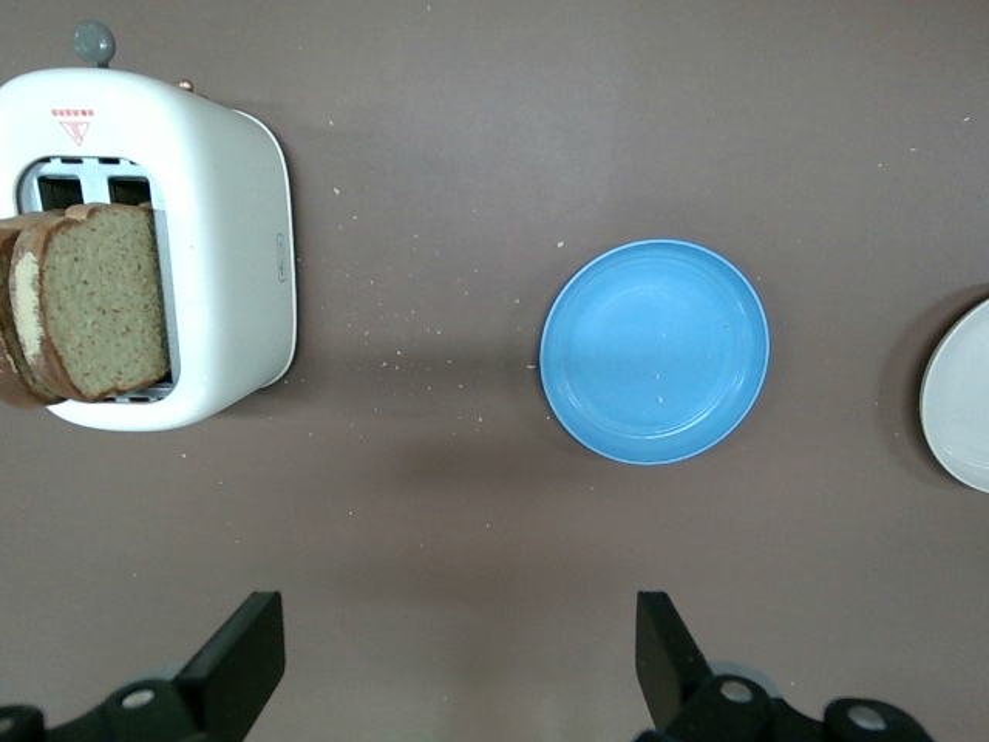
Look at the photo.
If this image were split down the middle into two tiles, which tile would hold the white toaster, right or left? left
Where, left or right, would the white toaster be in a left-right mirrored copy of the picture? right
